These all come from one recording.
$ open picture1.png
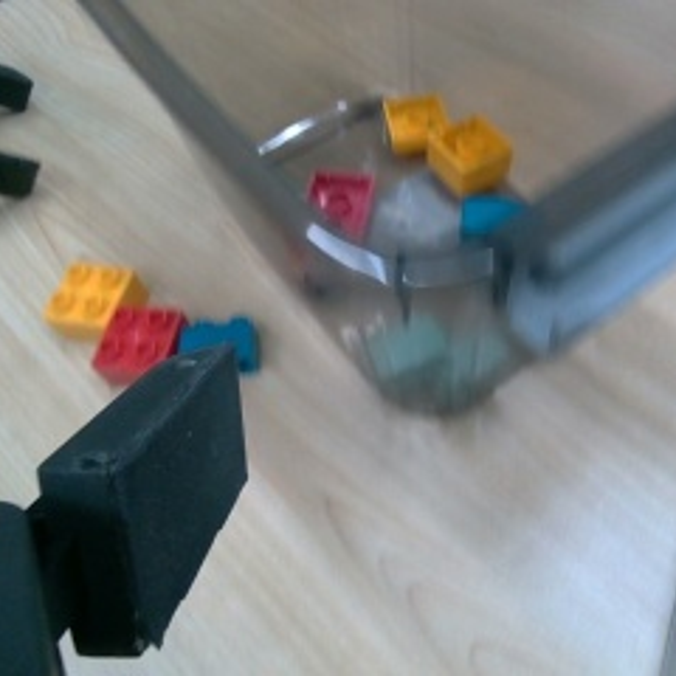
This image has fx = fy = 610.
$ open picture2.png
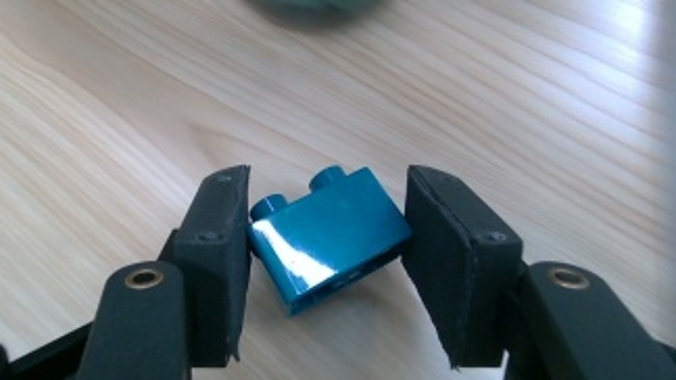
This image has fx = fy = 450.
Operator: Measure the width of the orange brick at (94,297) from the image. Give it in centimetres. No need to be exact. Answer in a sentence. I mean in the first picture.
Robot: A gripper closing on the orange brick at (94,297) needs an opening of about 4 centimeters.
